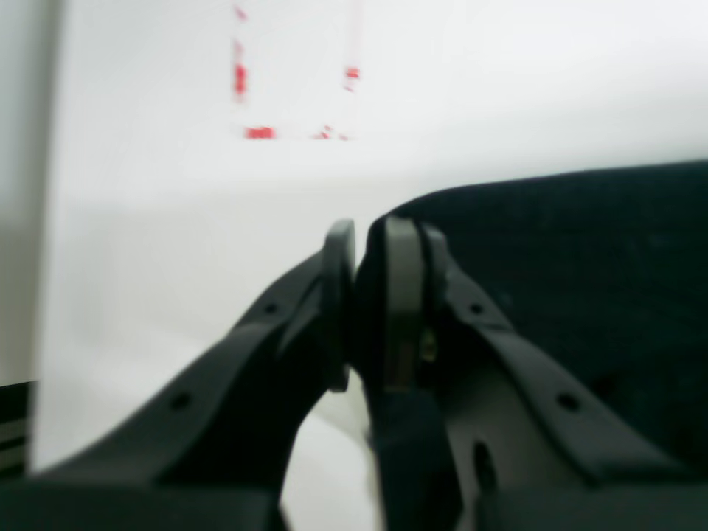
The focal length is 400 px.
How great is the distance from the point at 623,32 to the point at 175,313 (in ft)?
1.051

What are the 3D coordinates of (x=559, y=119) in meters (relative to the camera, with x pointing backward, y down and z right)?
(-0.213, -0.080, 0.113)

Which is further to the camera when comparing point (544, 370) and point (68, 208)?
point (68, 208)

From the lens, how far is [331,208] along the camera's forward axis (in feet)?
0.830

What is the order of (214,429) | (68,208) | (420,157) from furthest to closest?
(68,208) → (420,157) → (214,429)

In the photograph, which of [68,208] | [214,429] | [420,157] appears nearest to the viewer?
[214,429]

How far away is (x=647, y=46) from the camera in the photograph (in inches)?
7.93

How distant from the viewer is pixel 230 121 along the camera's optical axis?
283mm

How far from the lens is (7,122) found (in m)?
0.404

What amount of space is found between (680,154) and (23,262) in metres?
0.573

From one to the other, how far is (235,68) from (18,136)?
0.914 feet

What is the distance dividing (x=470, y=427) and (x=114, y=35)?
1.294 ft

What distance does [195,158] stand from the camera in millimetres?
289

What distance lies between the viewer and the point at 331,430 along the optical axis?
23.9 cm

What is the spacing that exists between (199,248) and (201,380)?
0.231m

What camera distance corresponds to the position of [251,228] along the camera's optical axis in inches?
10.64

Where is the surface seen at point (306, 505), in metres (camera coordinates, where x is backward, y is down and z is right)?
(-0.240, 0.144, -0.028)

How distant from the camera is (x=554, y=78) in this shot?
0.708ft

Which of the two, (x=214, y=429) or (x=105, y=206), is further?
(x=105, y=206)

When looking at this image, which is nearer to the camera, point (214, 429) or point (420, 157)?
point (214, 429)

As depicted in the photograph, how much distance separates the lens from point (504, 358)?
0.225 feet

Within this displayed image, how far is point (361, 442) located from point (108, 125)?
298mm

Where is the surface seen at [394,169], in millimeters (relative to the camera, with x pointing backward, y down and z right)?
(-242, -58, 25)
